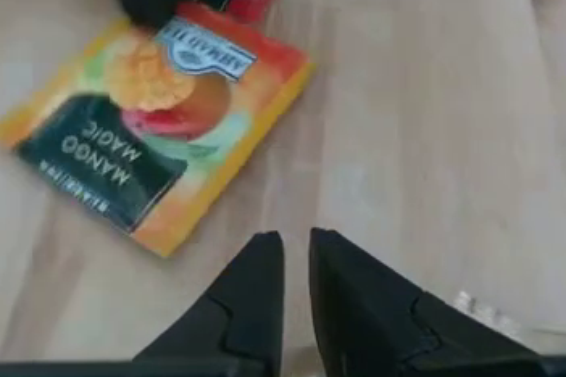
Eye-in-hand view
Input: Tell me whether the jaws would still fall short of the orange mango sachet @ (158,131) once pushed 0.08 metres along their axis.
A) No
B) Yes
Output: A
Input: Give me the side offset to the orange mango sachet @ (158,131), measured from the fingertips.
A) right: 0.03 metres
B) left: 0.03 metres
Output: B
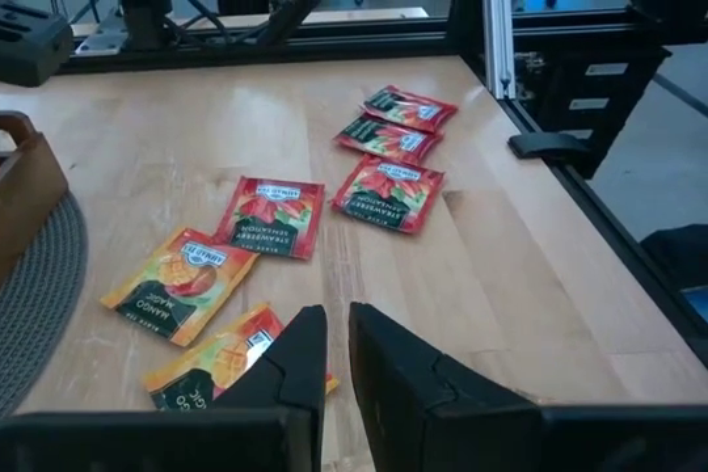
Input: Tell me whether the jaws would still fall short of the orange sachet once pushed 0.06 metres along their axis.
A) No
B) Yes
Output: B
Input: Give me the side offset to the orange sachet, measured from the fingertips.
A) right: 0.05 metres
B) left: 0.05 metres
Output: B
